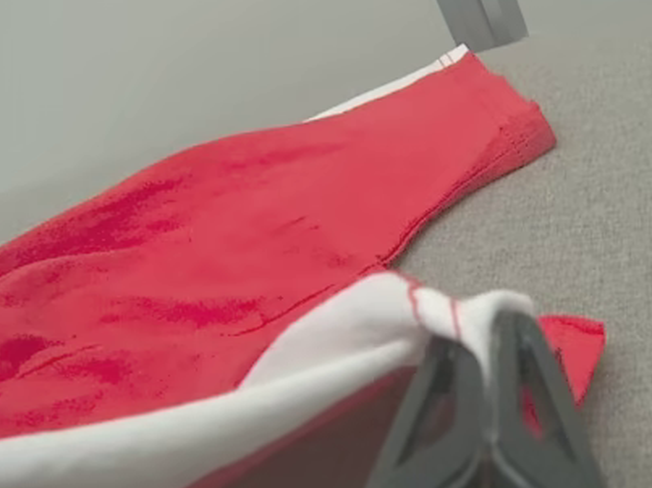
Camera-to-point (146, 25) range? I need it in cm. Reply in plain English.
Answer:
Relative to the camera, point (146, 25) sits at a depth of 86.9 cm.
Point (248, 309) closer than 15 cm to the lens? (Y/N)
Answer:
N
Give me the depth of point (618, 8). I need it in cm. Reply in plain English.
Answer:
The camera's distance to point (618, 8) comes out to 69.0 cm.
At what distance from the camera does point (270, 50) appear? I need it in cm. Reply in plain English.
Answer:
The camera depth at point (270, 50) is 84.0 cm.
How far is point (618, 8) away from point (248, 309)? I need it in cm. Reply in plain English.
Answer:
The 3D distance between point (618, 8) and point (248, 309) comes to 53.5 cm.
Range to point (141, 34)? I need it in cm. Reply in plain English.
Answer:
The distance from the camera to point (141, 34) is 88.0 cm.
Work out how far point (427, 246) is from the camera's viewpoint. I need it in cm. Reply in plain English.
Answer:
Point (427, 246) appears at a camera distance of 30.4 cm.
